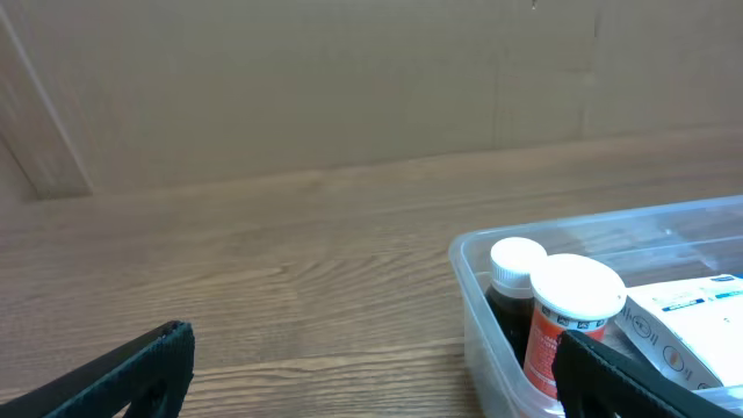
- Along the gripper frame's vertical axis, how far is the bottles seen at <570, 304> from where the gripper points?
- Down by 0.021 meters.
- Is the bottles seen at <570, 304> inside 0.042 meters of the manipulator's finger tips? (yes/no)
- No.
